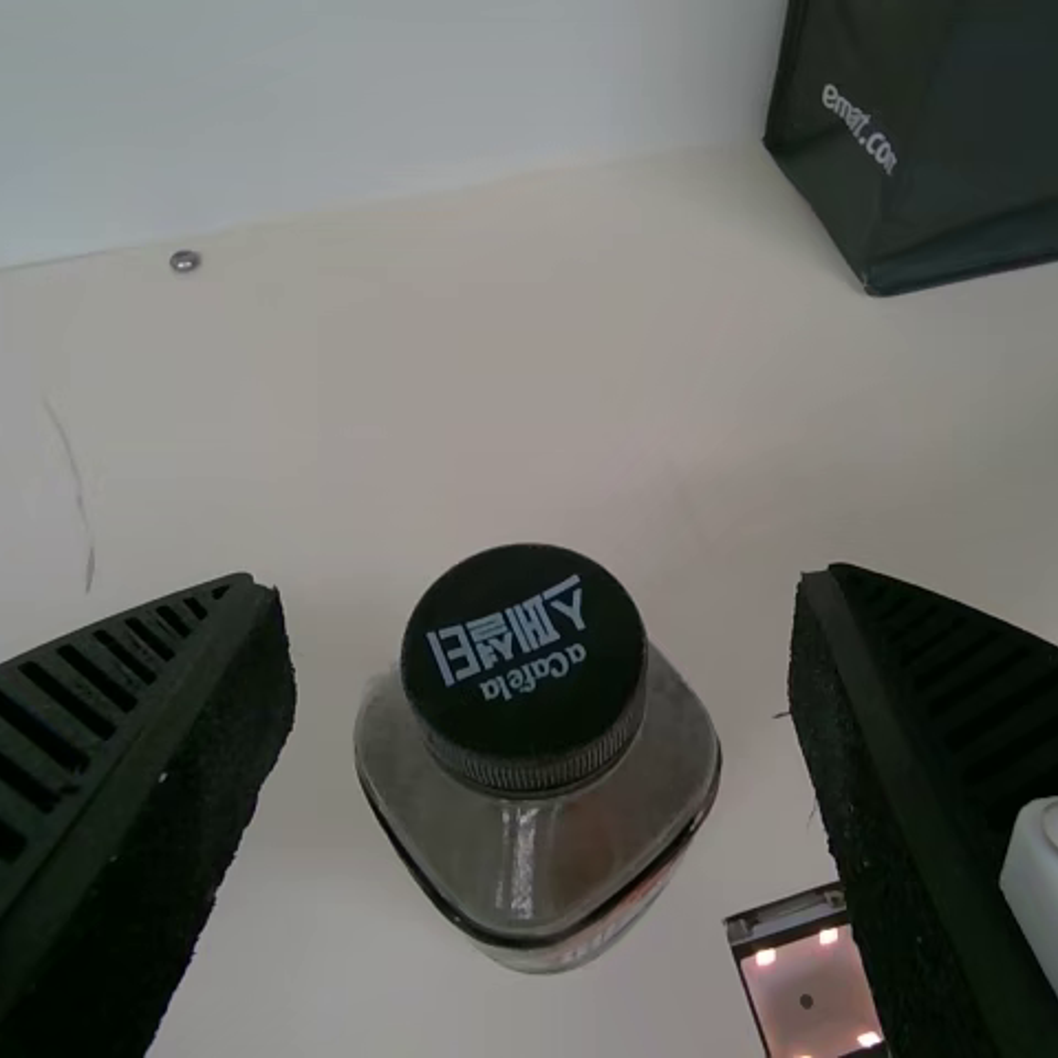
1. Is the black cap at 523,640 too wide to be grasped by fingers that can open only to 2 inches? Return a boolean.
false
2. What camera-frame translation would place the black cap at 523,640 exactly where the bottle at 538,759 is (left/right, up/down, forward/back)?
right 0.1 inches / down 0.6 inches / back 0.4 inches
